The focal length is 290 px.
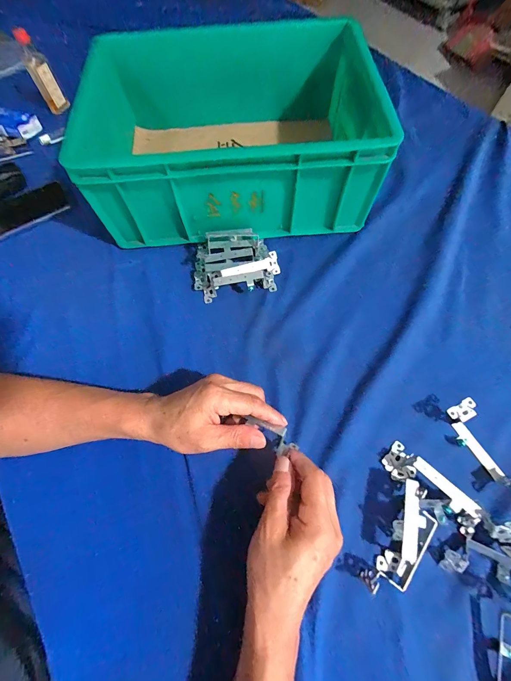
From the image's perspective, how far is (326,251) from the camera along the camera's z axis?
45.5 cm

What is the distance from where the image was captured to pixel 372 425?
1.144 ft

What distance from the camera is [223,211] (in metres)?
0.419

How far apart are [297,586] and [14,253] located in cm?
56.4

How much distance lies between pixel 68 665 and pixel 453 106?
3.331ft

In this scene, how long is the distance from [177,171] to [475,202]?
1.553 feet

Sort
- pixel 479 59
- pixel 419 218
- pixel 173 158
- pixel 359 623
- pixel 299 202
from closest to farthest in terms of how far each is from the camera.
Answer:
pixel 359 623
pixel 173 158
pixel 299 202
pixel 419 218
pixel 479 59

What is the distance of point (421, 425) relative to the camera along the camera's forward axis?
349mm

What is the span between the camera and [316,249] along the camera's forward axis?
0.457 meters

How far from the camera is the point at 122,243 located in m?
0.442

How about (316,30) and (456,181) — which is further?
(456,181)

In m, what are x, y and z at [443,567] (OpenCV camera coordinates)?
(0.185, 0.224, 0.289)

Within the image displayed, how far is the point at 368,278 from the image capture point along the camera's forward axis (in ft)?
1.399

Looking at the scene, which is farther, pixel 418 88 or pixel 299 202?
pixel 418 88

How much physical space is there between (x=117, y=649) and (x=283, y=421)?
27.9 cm

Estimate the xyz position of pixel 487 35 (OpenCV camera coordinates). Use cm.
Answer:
(135.2, -178.2, 171.2)

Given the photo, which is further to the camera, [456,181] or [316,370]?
[456,181]

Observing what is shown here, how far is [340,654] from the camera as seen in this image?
0.266m

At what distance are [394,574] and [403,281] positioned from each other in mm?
347

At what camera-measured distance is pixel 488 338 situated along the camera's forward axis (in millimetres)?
384

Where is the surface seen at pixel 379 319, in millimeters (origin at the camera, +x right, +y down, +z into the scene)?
(168, -29, 397)

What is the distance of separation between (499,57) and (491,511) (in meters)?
2.628

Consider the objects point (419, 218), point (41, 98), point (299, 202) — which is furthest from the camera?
point (41, 98)
